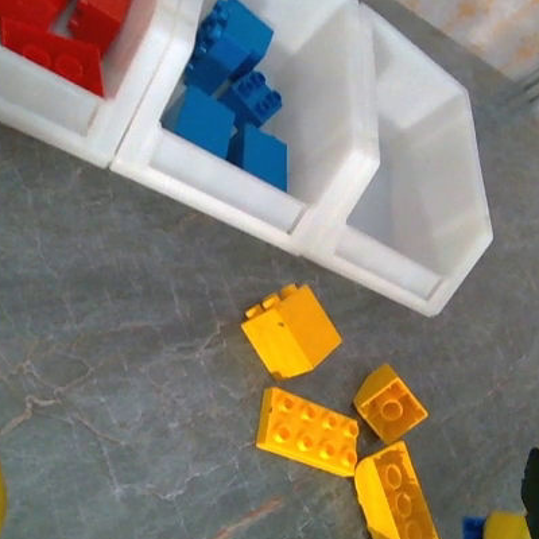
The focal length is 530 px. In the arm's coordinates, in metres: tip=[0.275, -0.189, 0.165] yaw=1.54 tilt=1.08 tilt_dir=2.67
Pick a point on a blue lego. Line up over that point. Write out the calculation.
Blue lego: at (201, 120)
Spot straight below the gripper: (17, 517)
Offset right in the picture ≈ 0.048 m
Offset up in the picture ≈ 0.199 m
Picture right, in the arm's axes = (cos(yaw), sin(yaw)) = (cos(1.54), sin(1.54)) = (0.031, 1.000)
Picture up, in the arm's axes = (-sin(yaw), cos(yaw)) = (-1.000, 0.031)
Move = offset right · picture right + offset up · picture up = 0.048 · (0.031, 1.000) + 0.199 · (-1.000, 0.031) = (-0.198, 0.054) m
New position = tip + move = (0.275, -0.189) + (-0.198, 0.054) = (0.077, -0.135) m
Distance to move = √((-0.198)² + 0.054²) = 0.205 m
Lined up before the move (within 0.02 m)? 0.205 ≥ 0.02, so no
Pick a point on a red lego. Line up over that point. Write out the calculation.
Red lego: at (69, 57)
Spot straight below the gripper: (17, 517)
Offset right in the picture ≈ -0.023 m (as if seen from straight overhead; perspective puts the point's pixel right of the landing spot)
Offset up in the picture ≈ 0.209 m
Picture right, in the arm's axes = (cos(yaw), sin(yaw)) = (cos(1.54), sin(1.54)) = (0.031, 1.000)
Picture up, in the arm's axes = (-sin(yaw), cos(yaw)) = (-1.000, 0.031)
Move = offset right · picture right + offset up · picture up = -0.023 · (0.031, 1.000) + 0.209 · (-1.000, 0.031) = (-0.210, -0.017) m
New position = tip + move = (0.275, -0.189) + (-0.210, -0.017) = (0.065, -0.206) m
Distance to move = √((-0.210)² + (-0.017)²) = 0.211 m
Lined up before the move (within 0.02 m)? 0.211 ≥ 0.02, so no
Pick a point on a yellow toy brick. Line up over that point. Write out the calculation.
Yellow toy brick: at (301, 430)
Spot straight below the gripper: (17, 517)
Offset right in the picture ≈ 0.136 m
Offset up in the picture ≈ 0.047 m
Picture right, in the arm's axes = (cos(yaw), sin(yaw)) = (cos(1.54), sin(1.54)) = (0.031, 1.000)
Picture up, in the arm's axes = (-sin(yaw), cos(yaw)) = (-1.000, 0.031)
Move = offset right · picture right + offset up · picture up = 0.136 · (0.031, 1.000) + 0.047 · (-1.000, 0.031) = (-0.043, 0.137) m
New position = tip + move = (0.275, -0.189) + (-0.043, 0.137) = (0.232, -0.052) m
Distance to move = √((-0.043)² + 0.137²) = 0.144 m
Lined up before the move (within 0.02 m)? 0.144 ≥ 0.02, so no
